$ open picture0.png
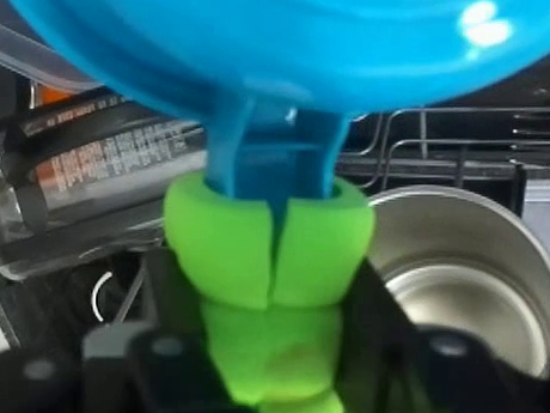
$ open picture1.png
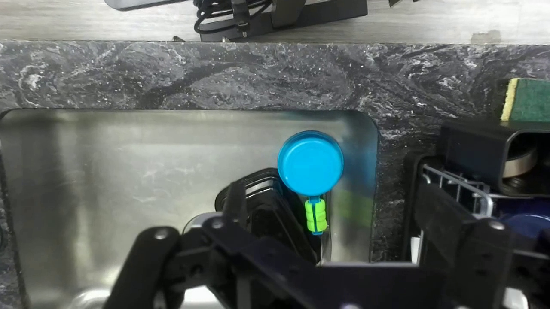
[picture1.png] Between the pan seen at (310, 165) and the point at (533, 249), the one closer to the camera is the point at (533, 249).
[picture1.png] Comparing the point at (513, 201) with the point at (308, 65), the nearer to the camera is the point at (513, 201).
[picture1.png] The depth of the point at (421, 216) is 15.7 cm.
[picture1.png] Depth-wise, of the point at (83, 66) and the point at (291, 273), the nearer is the point at (291, 273).
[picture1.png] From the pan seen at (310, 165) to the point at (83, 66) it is 35.9 cm.
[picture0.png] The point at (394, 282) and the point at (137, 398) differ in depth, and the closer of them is the point at (137, 398).
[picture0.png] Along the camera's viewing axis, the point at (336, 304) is 15.5 cm out.
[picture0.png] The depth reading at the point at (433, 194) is 34.1 cm.
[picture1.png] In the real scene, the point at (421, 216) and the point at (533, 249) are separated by 5.0 cm, point to point.
